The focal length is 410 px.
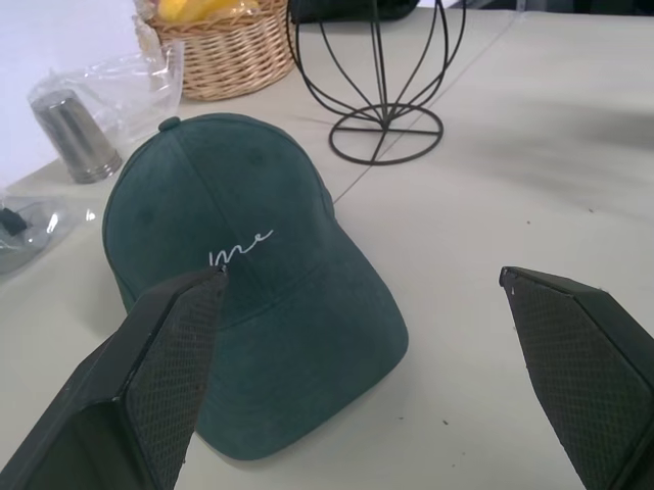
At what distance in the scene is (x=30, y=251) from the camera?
36.8 centimetres

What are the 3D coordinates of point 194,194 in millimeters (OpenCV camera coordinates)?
(-67, -27, 204)

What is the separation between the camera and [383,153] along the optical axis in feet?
1.263

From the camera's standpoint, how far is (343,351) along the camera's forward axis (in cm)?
21.6

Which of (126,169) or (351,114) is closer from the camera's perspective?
(126,169)

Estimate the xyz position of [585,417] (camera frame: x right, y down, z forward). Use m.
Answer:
(0.047, 0.031, 0.071)

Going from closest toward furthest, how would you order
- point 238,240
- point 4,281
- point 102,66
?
point 238,240 < point 4,281 < point 102,66

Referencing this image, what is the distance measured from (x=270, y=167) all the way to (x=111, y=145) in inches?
14.15

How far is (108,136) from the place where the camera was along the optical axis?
488 mm

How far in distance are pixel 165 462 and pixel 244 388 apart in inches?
5.83

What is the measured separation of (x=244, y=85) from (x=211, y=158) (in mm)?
360

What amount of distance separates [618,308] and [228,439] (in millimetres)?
189

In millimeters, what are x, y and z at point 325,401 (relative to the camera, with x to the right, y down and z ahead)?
(0, 81, 209)

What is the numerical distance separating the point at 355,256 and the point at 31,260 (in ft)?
0.994

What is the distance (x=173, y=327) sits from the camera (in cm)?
7.1

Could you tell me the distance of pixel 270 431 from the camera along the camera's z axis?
20.3 centimetres

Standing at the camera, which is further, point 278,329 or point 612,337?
point 278,329

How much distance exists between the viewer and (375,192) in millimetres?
342

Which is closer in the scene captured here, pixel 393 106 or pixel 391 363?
pixel 391 363

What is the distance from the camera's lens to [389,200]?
13.04 inches

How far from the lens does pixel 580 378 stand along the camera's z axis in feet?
0.237

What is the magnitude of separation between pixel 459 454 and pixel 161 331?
160mm

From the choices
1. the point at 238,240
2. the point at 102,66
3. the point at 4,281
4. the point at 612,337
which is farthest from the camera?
the point at 102,66
